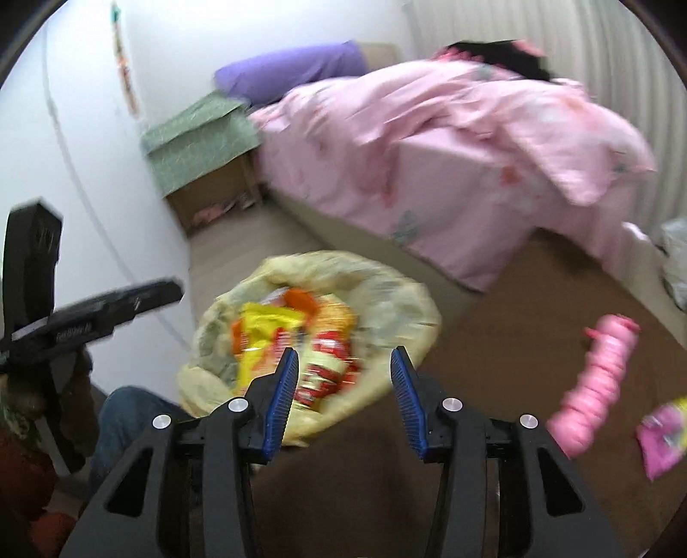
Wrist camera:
**How far into the scene is the table seen at 493,343, counting from the camera (mm)? No need to be exact. Tell me briefly.**
179 millimeters, roughly.

**What's the distance between the spot at 368,384 and the table seen at 493,343 (mm)? No need to be exact. Answer in a sentence.**
The distance is about 102 millimeters.

**how far away is the noodle packet seen at 326,365 from the camera in this shot
In mm, please. No need to be exact. Answer in a sentence.**
It's roughly 223 millimeters from the lens.

**Would the spot at 368,384 be farther from the viewpoint than the spot at 283,343? Answer yes or no.**
no

**Give the depth of the spot at 480,117 relative to the camera. In mm, please. No need to be exact. Answer in a sentence.**
The depth is 307 millimeters.

**What's the distance to the spot at 431,388 from the camera position (mm)? No need to be exact. Answer in a sentence.**
I'd say 86 millimeters.

**Compute the depth of the spot at 260,362 in camera coordinates. In mm, please. No need to be exact. Answer in a sentence.**
The camera is 255 millimeters from the spot at 260,362.

**So which is further, the spot at 518,117 or the spot at 232,177? Answer in a sentence.**
My answer is the spot at 232,177.

